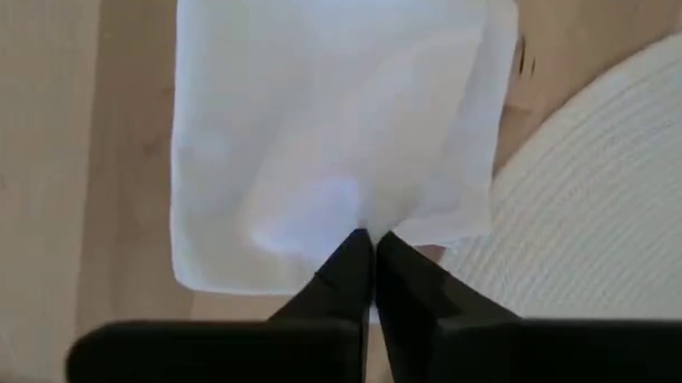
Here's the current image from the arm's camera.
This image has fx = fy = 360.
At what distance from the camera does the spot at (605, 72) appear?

I'd estimate 15.3 cm.

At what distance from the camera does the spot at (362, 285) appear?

I'd estimate 7.1 cm.

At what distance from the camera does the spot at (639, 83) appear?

I'd estimate 15.4 cm.

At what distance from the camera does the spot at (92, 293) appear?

I'd estimate 14.2 cm.

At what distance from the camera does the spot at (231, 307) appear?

I'd estimate 15.1 cm.

